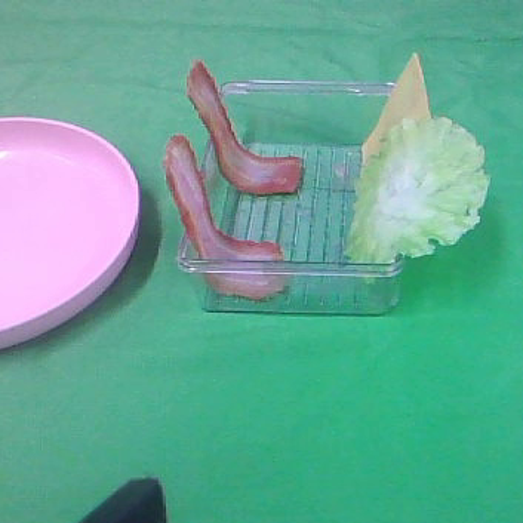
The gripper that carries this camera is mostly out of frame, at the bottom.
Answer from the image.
shift to point the jaws at the yellow-orange cheese slice located at [399, 101]	3.9 cm right and 3.6 cm up
the yellow-orange cheese slice located at [399, 101] axial distance ahead of gripper	42.4 cm
